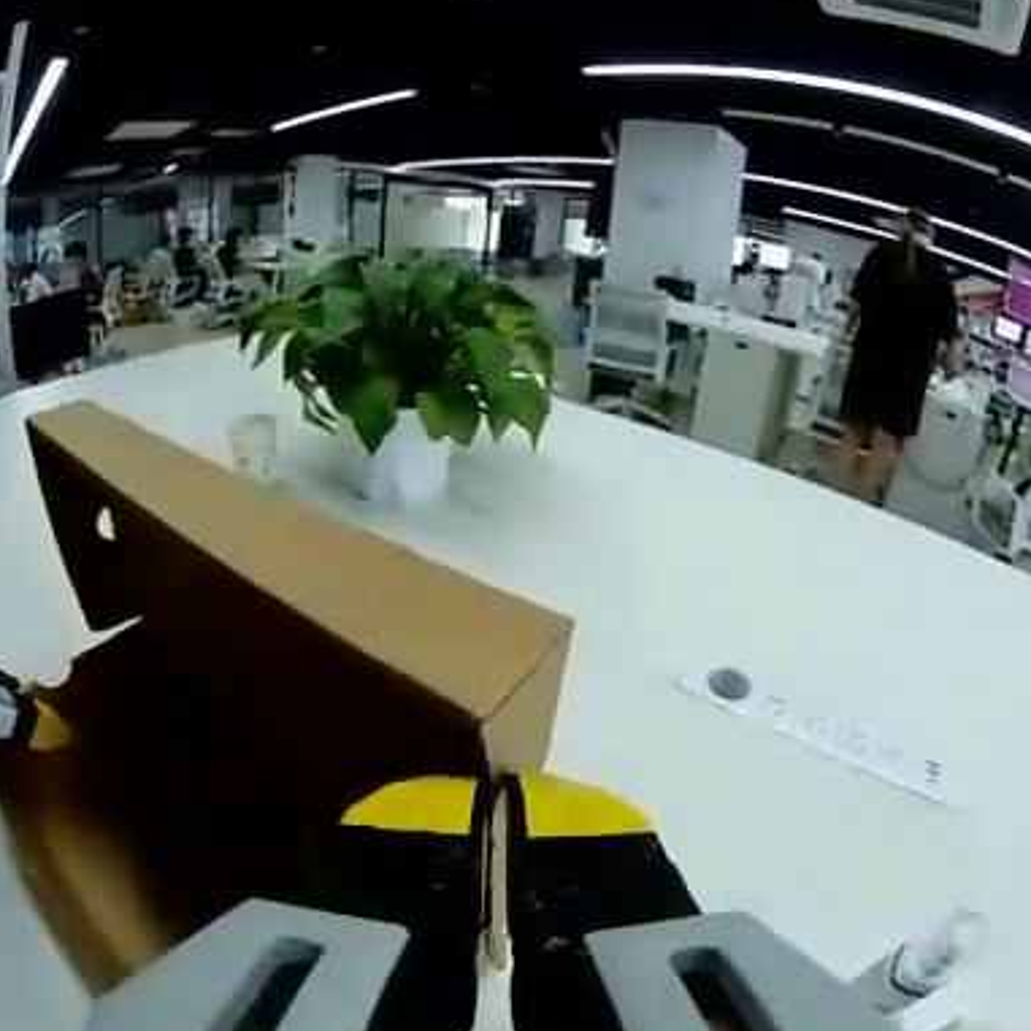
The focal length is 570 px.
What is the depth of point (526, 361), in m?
0.641
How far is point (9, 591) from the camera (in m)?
0.451
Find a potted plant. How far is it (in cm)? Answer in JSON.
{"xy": [396, 363], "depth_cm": 58.3}
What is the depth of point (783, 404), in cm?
301.4
